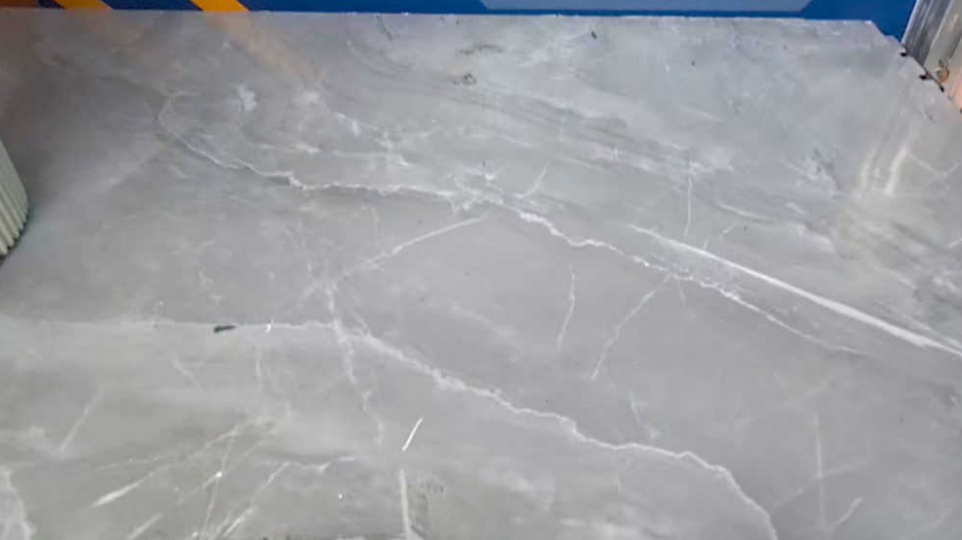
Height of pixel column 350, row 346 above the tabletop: 0.0 cm.
